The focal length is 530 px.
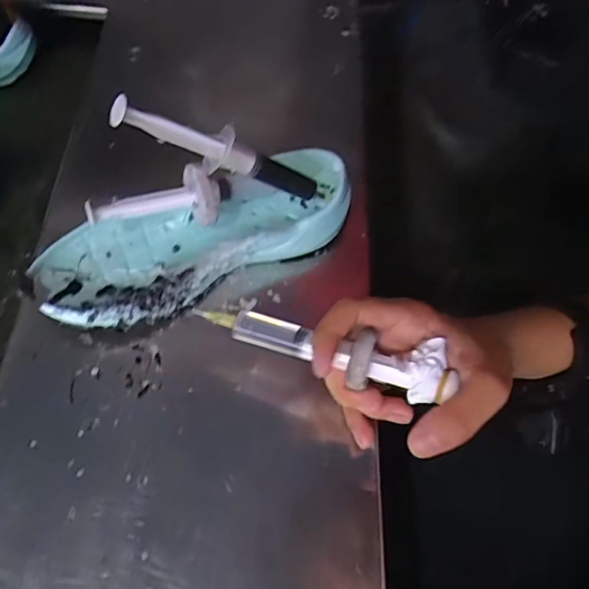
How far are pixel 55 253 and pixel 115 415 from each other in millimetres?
114

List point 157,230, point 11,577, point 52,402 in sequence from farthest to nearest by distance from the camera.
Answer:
point 157,230 → point 52,402 → point 11,577

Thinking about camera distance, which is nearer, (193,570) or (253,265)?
(193,570)

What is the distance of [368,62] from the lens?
1.747ft

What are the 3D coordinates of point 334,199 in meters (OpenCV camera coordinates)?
(0.028, -0.067, 0.373)

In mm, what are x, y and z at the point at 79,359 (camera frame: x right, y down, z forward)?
(-138, 42, 342)

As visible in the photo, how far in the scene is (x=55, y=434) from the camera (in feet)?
1.04

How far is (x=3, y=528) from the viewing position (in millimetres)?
289

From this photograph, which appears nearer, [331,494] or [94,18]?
[331,494]

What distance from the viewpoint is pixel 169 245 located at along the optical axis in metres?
0.36

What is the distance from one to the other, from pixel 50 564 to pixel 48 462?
54mm

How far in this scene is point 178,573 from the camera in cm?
28.8

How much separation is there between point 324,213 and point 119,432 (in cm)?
19.6

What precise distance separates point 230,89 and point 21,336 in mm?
700

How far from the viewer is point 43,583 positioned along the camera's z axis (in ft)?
0.92

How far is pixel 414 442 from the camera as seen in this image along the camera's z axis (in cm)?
26.8

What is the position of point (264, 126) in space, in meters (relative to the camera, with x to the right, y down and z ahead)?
(-0.058, -0.329, 1.042)

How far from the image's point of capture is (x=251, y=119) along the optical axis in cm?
101.2

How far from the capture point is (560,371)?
13.84 inches

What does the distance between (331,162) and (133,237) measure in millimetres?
147

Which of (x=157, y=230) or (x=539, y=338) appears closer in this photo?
(x=539, y=338)

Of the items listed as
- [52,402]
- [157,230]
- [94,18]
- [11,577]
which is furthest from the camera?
[94,18]
